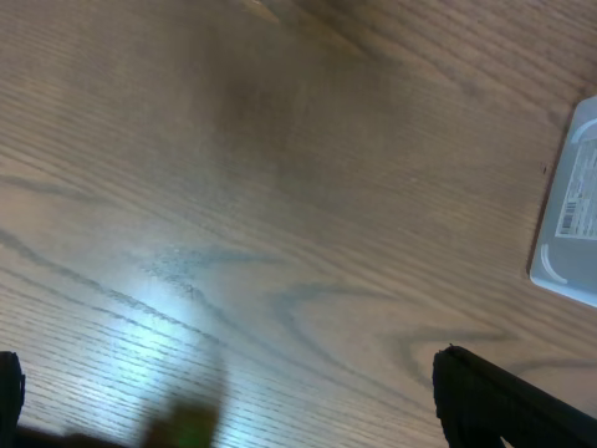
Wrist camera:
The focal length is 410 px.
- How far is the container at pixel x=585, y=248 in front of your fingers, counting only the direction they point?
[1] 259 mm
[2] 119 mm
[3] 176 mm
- [3]
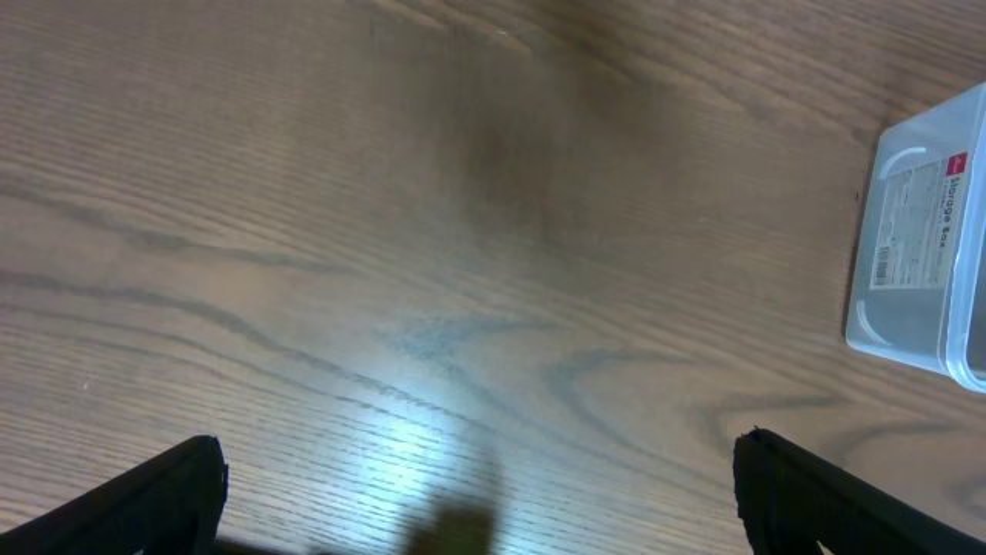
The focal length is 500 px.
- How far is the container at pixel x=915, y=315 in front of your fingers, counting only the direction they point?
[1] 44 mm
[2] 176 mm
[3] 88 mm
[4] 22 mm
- [2]
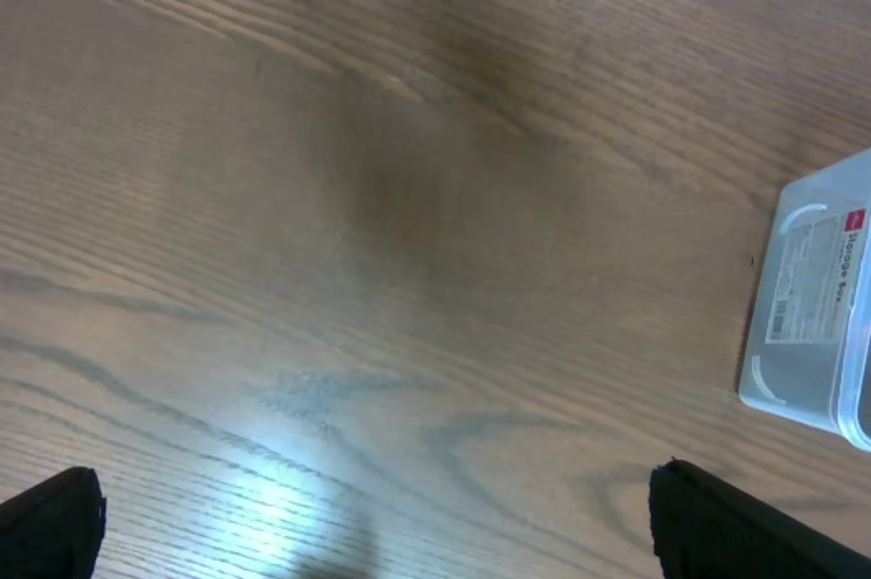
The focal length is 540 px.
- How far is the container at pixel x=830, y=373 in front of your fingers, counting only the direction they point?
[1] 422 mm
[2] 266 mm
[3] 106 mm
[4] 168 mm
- [4]
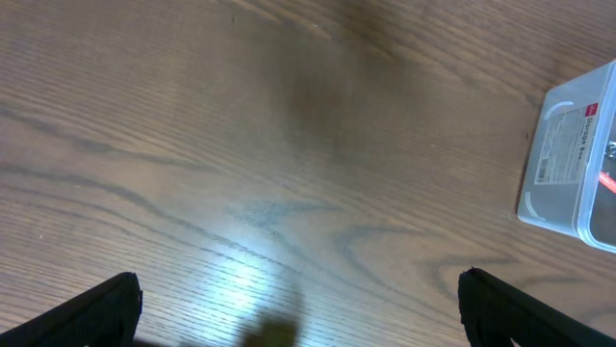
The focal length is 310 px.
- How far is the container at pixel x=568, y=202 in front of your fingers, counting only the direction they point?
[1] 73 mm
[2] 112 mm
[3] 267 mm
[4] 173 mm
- [4]
